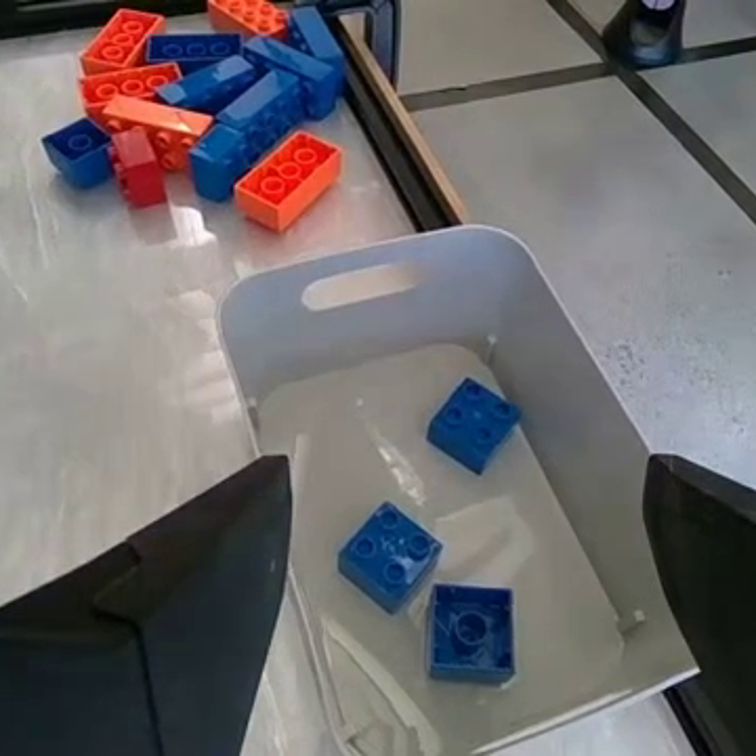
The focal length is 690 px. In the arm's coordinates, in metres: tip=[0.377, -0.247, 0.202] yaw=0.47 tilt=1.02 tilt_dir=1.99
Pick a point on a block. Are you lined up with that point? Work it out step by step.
Block: pixel (389, 555)
Going straight down, the gripper lands at: (384, 732)
Gap right in the image ≈ 0.000 m
Gap up in the image ≈ 0.062 m
Image right, in the arm's axes = (cos(yaw), sin(yaw)) = (cos(0.47), sin(0.47)) = (0.892, 0.453)
Image up, in the arm's axes = (-sin(yaw), cos(yaw)) = (-0.453, 0.892)
Move = gap right × image right + gap up × image up = 0.000 × (0.892, 0.453) + 0.062 × (-0.453, 0.892) = (-0.028, 0.055) m
Goal = tip + move = (0.377, -0.247) + (-0.028, 0.055) = (0.349, -0.192) m
Distance to move = √((-0.028)² + 0.055²) = 0.062 m
Lined up (within 0.02 m)? 0.062 ≥ 0.02, so no
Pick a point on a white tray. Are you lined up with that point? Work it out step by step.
White tray: pixel (366, 326)
Going straight down, the gripper lands at: (384, 732)
Gap right in the image ≈ -0.013 m
Gap up in the image ≈ 0.168 m
Image right, in the arm's axes = (cos(yaw), sin(yaw)) = (cos(0.47), sin(0.47)) = (0.892, 0.453)
Image up, in the arm's axes = (-sin(yaw), cos(yaw)) = (-0.453, 0.892)
Move = gap right × image right + gap up × image up = -0.013 × (0.892, 0.453) + 0.168 × (-0.453, 0.892) = (-0.088, 0.144) m
Goal = tip + move = (0.377, -0.247) + (-0.088, 0.144) = (0.289, -0.103) m
Distance to move = √((-0.088)² + 0.144²) = 0.169 m
Lined up (within 0.02 m)? 0.169 ≥ 0.02, so no
